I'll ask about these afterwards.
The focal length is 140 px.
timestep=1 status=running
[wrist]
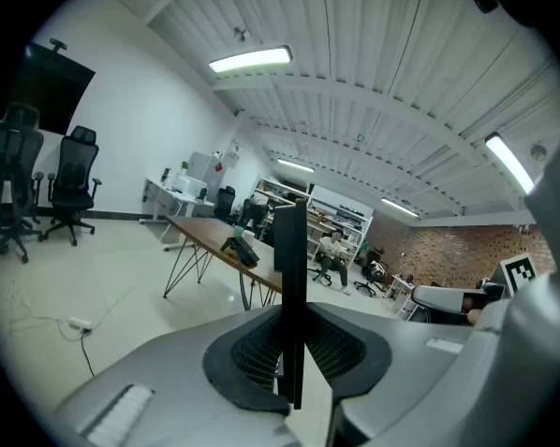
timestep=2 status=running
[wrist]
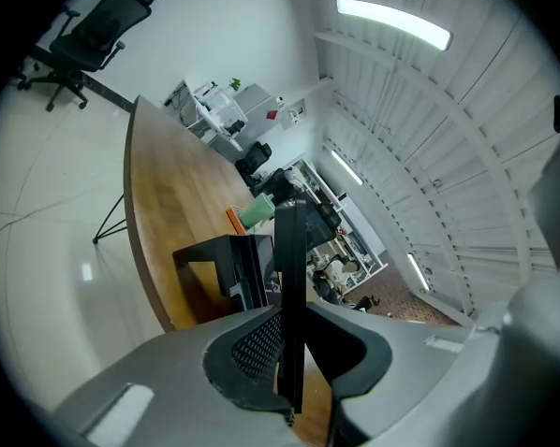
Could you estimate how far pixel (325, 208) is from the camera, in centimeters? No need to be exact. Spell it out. one hundred forty-four centimetres
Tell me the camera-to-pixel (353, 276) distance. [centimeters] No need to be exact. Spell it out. two hundred eighty-six centimetres
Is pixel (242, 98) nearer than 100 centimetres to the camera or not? nope
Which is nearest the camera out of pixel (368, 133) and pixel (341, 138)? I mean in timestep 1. pixel (368, 133)
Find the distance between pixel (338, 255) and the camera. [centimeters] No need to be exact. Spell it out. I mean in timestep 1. two hundred fifty centimetres
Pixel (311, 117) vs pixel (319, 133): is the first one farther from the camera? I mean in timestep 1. nope
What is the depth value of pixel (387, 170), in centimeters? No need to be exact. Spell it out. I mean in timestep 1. two hundred fourteen centimetres
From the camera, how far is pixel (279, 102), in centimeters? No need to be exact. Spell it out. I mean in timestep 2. one hundred fifty-three centimetres
